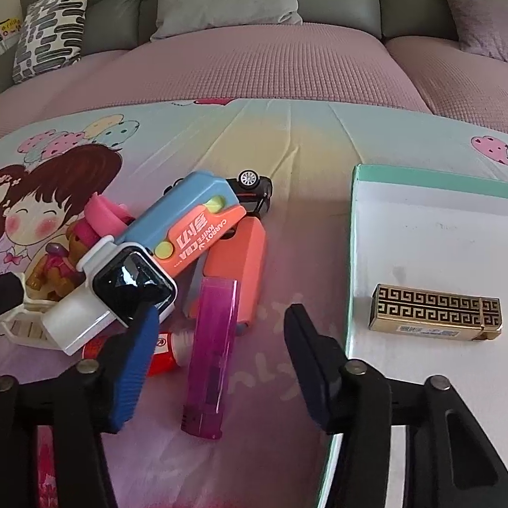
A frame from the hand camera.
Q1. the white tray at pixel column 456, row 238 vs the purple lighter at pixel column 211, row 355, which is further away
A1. the white tray

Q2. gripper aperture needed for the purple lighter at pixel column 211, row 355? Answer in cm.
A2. 1.8 centimetres

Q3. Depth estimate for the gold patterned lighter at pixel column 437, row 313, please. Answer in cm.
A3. 11.8 centimetres

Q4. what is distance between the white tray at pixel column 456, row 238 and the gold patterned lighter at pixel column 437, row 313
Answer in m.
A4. 0.074 metres

